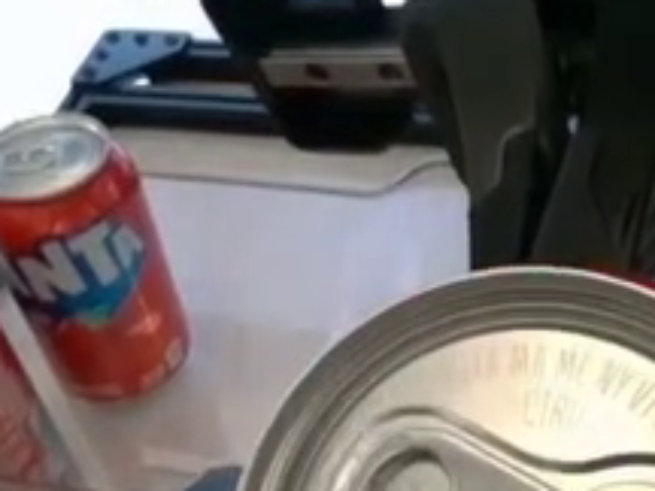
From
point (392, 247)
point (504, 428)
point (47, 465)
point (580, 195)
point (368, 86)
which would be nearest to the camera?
point (504, 428)

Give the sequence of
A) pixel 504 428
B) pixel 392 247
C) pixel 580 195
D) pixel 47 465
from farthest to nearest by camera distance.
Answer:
pixel 392 247, pixel 47 465, pixel 580 195, pixel 504 428

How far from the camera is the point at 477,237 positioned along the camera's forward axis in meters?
0.180

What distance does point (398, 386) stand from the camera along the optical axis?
0.092 metres

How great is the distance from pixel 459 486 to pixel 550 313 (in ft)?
0.060

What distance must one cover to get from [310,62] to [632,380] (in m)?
0.167

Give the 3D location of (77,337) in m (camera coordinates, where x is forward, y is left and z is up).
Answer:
(0.422, 0.104, -0.040)

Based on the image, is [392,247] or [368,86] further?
[392,247]

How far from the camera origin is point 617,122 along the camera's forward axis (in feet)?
0.586

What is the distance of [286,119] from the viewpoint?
262 mm

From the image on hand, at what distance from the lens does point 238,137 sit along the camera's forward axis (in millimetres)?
614

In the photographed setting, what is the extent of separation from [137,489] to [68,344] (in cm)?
7.0

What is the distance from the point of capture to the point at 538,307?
0.298 feet

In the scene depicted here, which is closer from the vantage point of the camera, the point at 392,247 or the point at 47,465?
the point at 47,465

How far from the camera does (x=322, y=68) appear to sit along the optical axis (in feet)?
0.800

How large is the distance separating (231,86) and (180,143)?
0.057 metres

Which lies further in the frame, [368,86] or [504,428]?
[368,86]

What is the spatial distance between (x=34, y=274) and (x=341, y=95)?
0.628ft

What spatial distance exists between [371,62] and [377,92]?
0.017m

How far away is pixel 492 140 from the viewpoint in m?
0.189

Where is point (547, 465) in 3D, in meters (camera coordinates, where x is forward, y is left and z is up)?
(0.085, -0.020, -0.020)

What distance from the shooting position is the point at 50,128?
41.6 centimetres

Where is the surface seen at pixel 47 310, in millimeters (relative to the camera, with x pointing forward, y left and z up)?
(412, 113, -28)
